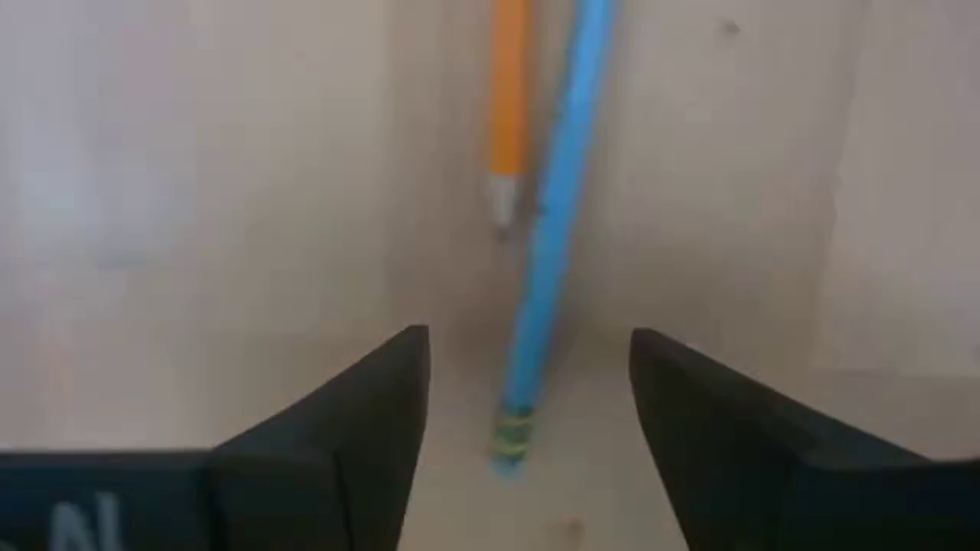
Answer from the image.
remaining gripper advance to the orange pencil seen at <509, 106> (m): 0.008
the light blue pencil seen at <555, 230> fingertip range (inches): 1.1
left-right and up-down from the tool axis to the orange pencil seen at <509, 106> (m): left: 0.007 and up: 0.052
